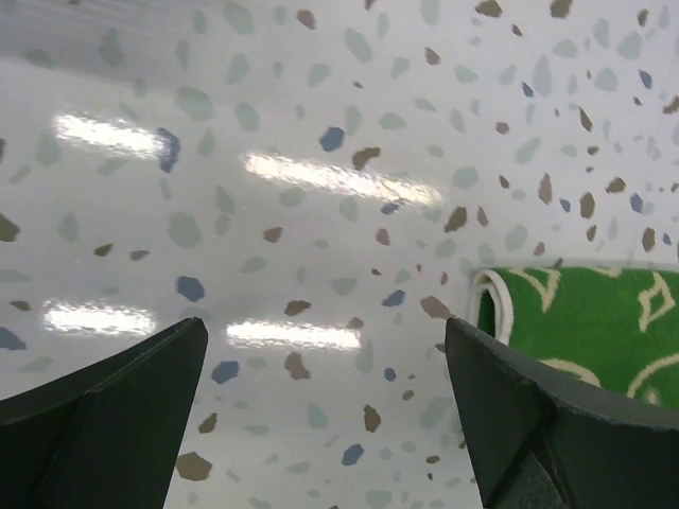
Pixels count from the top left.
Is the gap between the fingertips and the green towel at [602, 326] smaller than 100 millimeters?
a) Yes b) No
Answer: b) No
